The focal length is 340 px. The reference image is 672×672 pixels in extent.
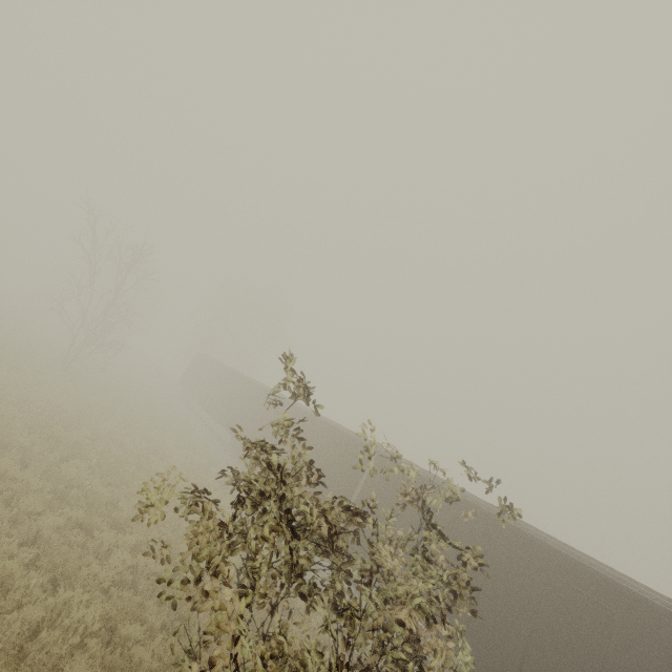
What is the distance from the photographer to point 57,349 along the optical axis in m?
26.1

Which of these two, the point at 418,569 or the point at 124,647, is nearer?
the point at 418,569

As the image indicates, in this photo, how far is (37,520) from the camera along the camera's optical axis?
771 cm

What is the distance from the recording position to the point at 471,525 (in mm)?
10102

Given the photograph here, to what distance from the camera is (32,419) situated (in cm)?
1189

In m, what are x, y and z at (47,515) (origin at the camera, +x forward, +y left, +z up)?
(8.16, 7.00, -4.35)

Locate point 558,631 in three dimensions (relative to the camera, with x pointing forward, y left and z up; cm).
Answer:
(783, -518, -689)

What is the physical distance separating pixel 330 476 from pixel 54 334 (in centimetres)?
3144

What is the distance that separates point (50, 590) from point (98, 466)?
6.25m

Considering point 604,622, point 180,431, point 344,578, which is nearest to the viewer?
point 344,578

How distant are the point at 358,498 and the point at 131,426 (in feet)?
43.4

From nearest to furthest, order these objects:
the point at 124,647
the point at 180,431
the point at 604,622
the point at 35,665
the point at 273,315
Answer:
the point at 35,665 → the point at 124,647 → the point at 604,622 → the point at 180,431 → the point at 273,315

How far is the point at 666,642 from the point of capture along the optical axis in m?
6.78

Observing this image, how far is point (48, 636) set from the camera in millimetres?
5590

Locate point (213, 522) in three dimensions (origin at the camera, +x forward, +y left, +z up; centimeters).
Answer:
(319, 116, -177)

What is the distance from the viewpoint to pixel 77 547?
732 centimetres

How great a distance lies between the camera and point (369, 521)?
4430 mm

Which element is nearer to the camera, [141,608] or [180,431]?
[141,608]

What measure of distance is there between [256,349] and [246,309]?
8.40m

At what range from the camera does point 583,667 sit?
731cm

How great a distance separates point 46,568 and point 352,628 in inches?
274

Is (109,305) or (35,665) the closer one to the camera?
(35,665)

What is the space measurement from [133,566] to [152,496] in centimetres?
672
